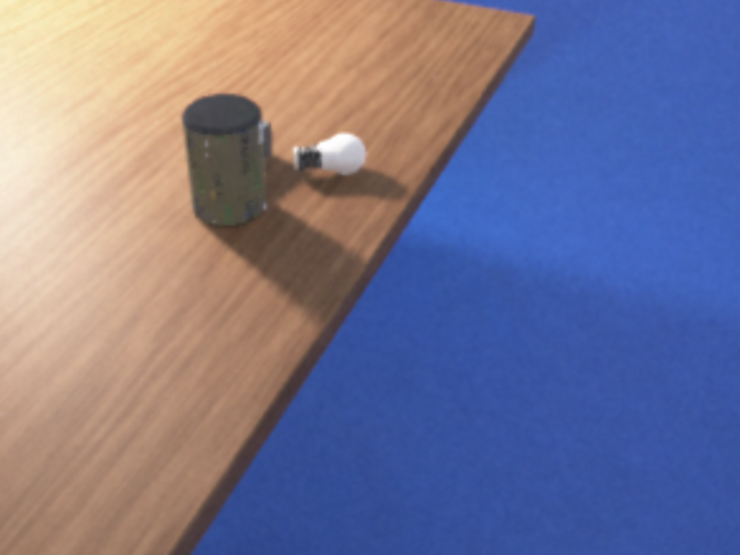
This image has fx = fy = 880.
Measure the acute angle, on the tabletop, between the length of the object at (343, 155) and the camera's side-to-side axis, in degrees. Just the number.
13
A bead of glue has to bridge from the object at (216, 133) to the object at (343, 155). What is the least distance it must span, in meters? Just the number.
0.04
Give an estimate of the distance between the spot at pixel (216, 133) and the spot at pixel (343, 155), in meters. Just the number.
0.16
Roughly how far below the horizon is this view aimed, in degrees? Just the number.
39
